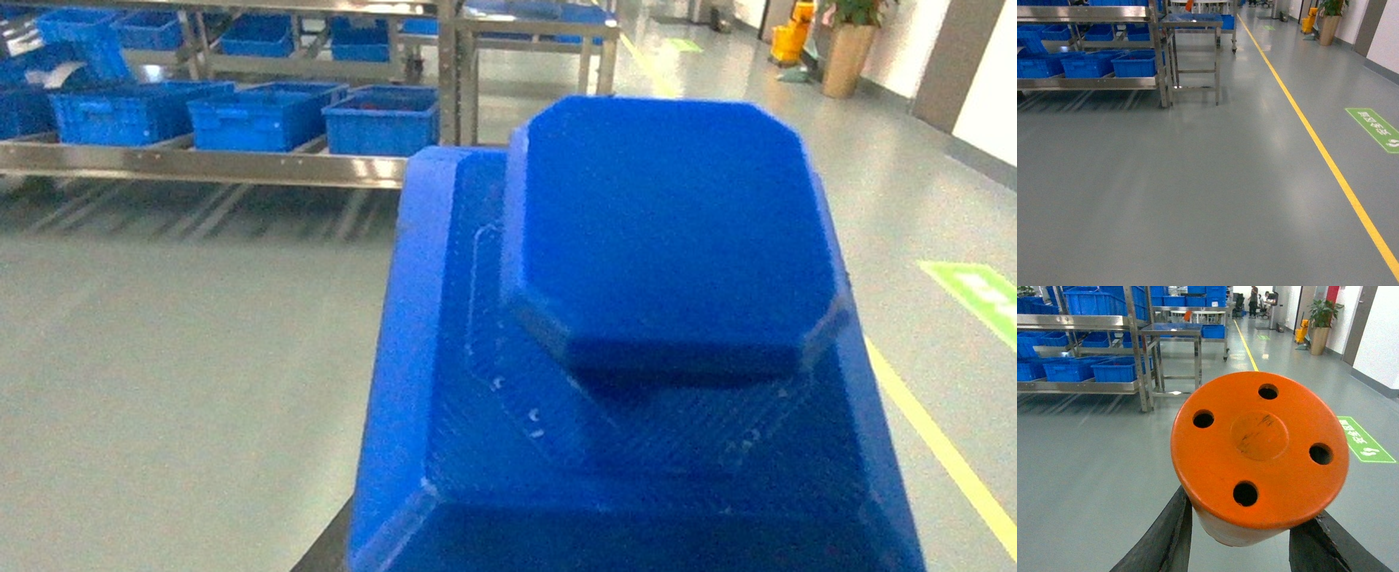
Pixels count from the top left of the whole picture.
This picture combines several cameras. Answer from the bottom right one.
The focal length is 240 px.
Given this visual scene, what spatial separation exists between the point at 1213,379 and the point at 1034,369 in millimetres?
2765

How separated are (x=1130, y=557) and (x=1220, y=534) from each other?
3.4 cm

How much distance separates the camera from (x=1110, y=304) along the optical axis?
1.860 metres

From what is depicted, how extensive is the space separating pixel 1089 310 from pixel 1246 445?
2.246 m

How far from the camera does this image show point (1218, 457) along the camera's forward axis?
0.205 feet

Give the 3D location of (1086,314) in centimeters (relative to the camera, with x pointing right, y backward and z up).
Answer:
(-97.7, -186.1, 94.4)

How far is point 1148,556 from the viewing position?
0.063 metres

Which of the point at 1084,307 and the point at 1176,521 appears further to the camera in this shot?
the point at 1084,307

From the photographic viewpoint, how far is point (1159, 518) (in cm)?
7.5

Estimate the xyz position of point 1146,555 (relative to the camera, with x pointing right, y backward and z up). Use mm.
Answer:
(-17, -64, -32)

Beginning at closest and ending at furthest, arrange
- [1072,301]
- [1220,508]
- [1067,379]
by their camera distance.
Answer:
[1220,508] → [1072,301] → [1067,379]

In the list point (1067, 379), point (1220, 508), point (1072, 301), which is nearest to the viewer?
point (1220, 508)

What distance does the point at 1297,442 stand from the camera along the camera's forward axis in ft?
0.209

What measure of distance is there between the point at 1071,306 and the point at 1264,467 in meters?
2.303

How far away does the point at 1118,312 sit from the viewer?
1996 millimetres

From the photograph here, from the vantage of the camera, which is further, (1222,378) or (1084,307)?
(1084,307)

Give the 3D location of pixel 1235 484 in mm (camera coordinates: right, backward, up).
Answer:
(6, -61, -13)

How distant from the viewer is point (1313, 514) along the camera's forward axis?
0.199 feet

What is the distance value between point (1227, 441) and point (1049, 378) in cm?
262.9

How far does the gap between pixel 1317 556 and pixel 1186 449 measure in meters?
0.055

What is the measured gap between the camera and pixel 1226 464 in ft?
0.203

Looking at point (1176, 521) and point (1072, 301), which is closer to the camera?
point (1176, 521)

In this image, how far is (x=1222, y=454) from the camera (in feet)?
0.206
